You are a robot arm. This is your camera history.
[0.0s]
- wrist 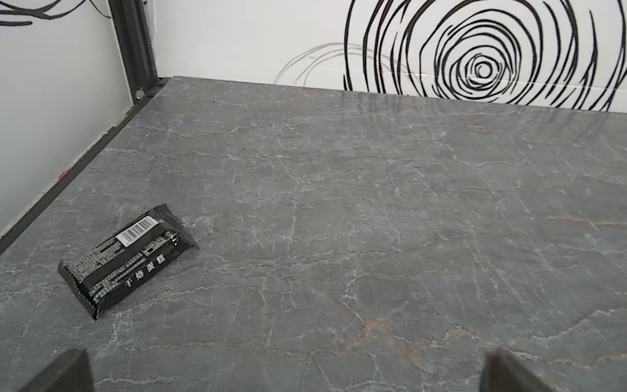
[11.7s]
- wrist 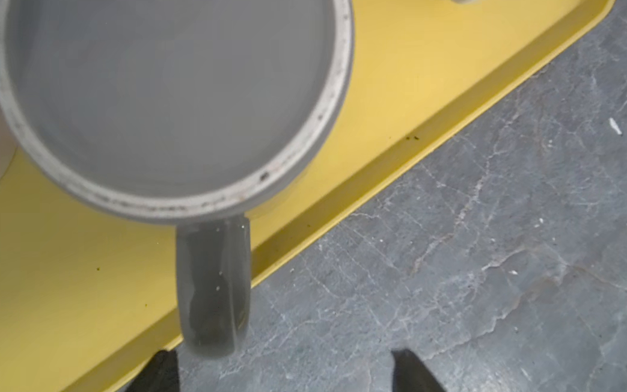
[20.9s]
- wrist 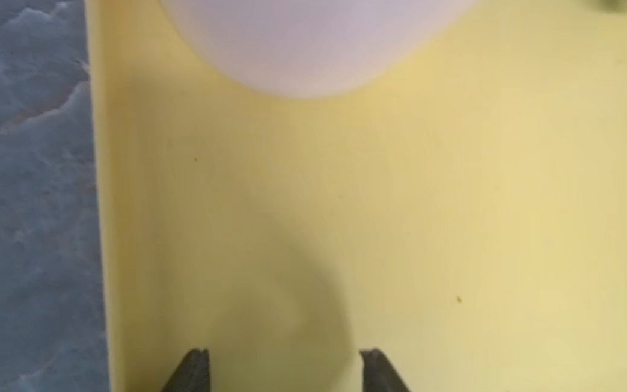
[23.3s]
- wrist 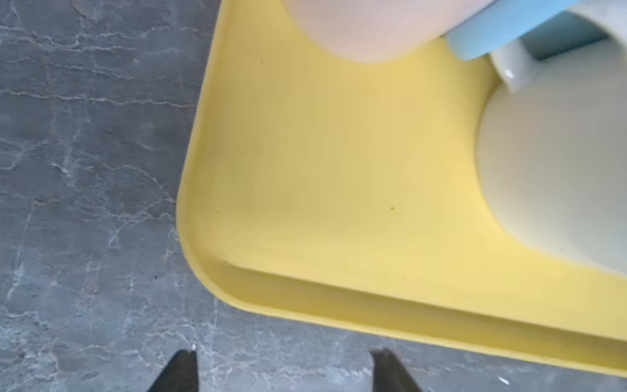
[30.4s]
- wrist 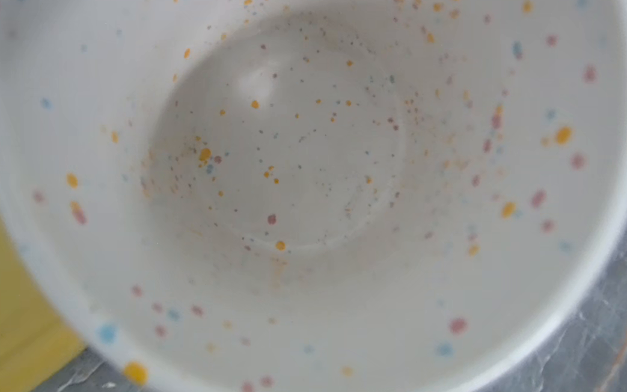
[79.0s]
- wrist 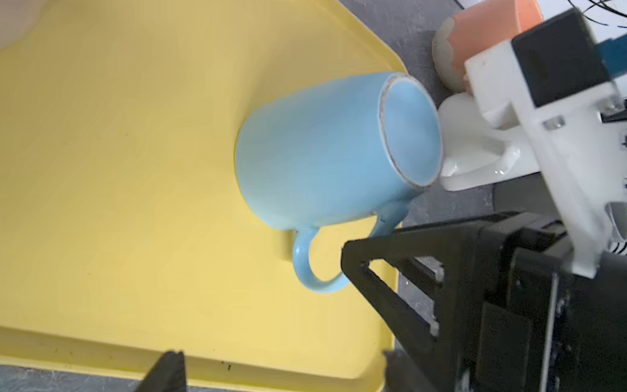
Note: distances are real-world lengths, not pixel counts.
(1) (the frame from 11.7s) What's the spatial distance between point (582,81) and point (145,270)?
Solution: It comes to 0.236 m.
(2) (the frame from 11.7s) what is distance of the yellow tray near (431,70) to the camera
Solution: Depth: 0.203 m.
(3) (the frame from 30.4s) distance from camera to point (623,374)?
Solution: 0.197 m.
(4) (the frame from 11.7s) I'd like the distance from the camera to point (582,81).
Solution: Estimated at 0.215 m.
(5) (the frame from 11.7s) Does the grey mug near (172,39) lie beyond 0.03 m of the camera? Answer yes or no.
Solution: yes
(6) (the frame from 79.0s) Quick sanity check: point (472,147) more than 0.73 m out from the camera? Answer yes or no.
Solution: no
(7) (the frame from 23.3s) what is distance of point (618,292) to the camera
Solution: Its depth is about 0.209 m.
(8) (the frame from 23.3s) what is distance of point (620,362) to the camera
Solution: 0.202 m.
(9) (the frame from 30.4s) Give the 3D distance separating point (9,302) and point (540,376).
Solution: Close to 0.201 m.
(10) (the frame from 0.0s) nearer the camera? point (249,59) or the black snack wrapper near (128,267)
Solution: Should be the black snack wrapper near (128,267).
